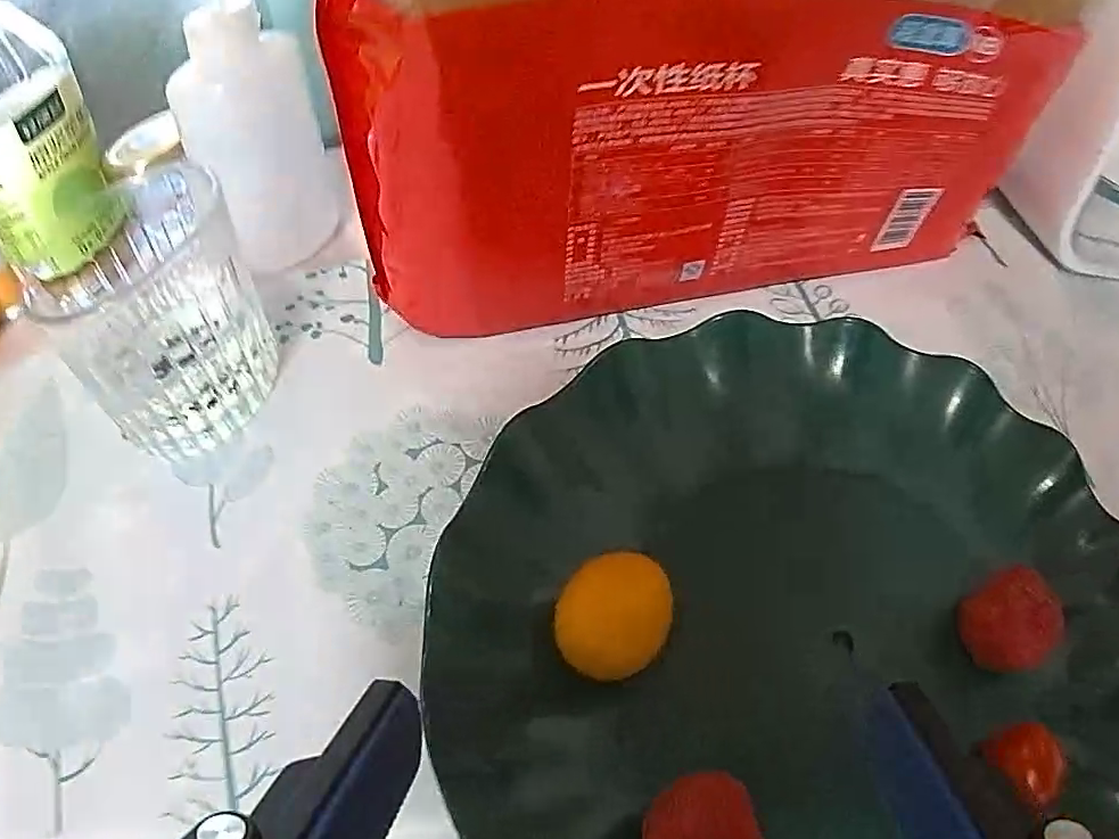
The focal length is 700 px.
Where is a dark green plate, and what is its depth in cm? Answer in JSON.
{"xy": [814, 480], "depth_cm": 23.3}
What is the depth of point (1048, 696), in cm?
19.8
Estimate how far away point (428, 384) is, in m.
0.254
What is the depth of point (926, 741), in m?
0.092
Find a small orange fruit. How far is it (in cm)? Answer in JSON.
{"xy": [613, 614], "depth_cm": 18.1}
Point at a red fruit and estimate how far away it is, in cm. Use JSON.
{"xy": [700, 835], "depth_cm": 15.1}
